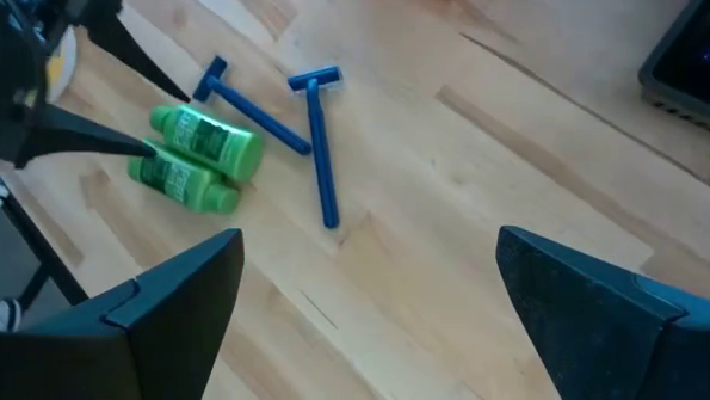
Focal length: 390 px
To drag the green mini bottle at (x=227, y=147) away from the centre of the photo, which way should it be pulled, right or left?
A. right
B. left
B

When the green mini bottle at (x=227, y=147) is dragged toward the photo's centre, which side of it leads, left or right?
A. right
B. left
A

